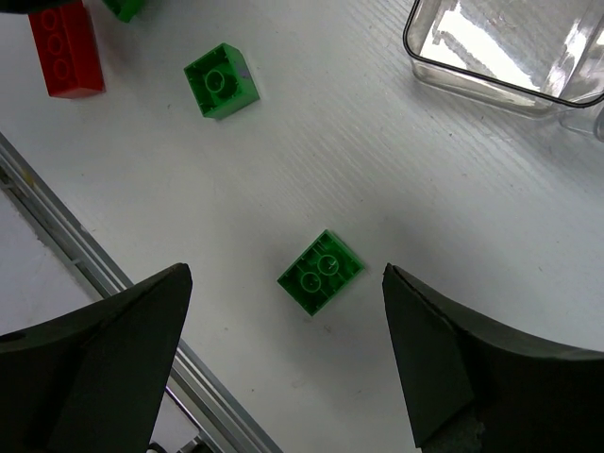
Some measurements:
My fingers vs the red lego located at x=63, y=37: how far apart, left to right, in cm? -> 16 left
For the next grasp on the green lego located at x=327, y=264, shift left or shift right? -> right
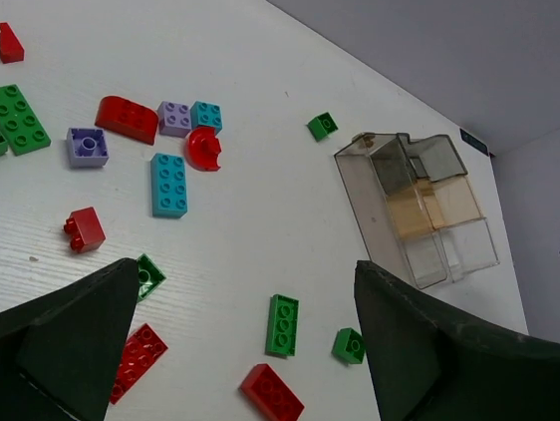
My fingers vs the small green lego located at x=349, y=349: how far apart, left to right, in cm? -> 11 right
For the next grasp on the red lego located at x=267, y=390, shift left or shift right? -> right
